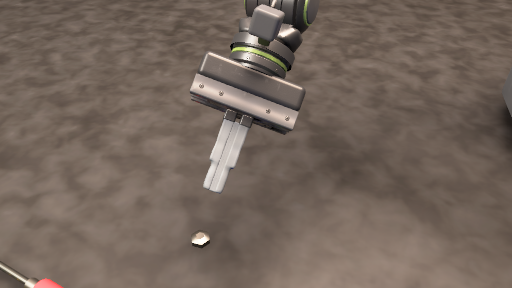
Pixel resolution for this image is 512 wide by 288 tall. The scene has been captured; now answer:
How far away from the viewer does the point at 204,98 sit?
0.431 meters

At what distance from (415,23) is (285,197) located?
2.535 feet

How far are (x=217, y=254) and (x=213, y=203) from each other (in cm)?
9.0

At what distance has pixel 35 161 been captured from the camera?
67.4 cm

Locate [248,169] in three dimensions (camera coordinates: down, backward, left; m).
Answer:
(0.040, -0.665, 0.012)

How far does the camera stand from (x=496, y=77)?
36.02 inches

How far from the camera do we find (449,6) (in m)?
1.260

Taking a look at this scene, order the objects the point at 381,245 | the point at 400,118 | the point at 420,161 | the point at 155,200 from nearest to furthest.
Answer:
the point at 381,245 → the point at 155,200 → the point at 420,161 → the point at 400,118

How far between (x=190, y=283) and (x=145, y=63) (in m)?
0.584

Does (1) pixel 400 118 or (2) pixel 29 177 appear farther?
(1) pixel 400 118

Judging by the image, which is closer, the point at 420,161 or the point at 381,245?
the point at 381,245

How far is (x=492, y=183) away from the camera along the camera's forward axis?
64.7cm

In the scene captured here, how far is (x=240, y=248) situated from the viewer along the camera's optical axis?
54.3cm

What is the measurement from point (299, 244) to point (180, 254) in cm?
15.2

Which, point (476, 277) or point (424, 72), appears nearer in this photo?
point (476, 277)

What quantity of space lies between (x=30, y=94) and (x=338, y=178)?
0.613 m

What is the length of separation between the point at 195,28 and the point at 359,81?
0.460 meters

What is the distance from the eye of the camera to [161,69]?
3.030 feet

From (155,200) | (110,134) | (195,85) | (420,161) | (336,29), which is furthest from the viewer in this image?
(336,29)

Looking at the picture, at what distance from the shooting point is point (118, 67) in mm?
928

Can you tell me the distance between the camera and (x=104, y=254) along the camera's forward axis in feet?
1.749

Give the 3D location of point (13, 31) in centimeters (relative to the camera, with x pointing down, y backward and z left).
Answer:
(-28.3, -107.4, 61.0)

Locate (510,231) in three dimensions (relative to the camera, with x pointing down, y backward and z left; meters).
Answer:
(0.117, -0.572, -0.341)
